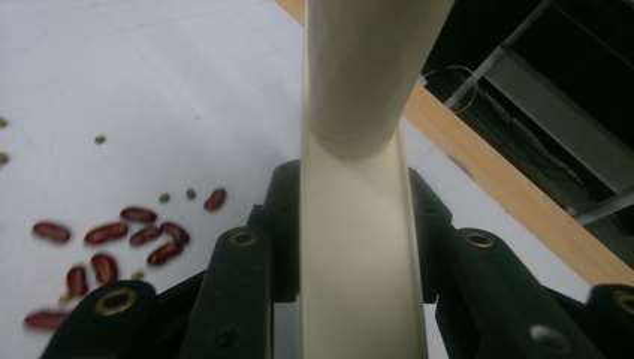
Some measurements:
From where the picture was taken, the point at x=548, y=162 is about 1585 mm away.
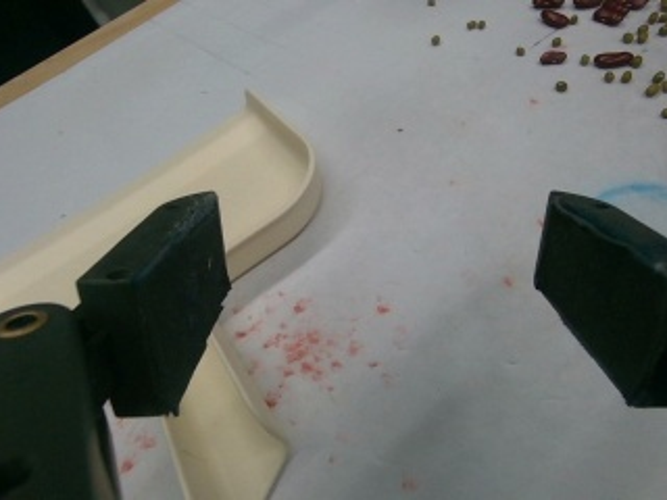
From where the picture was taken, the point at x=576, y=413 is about 129 mm away.
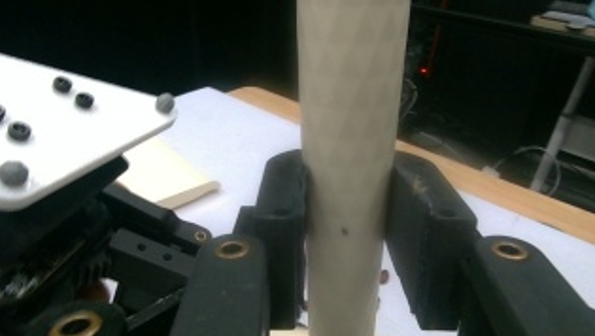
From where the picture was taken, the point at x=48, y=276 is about 129 mm away.
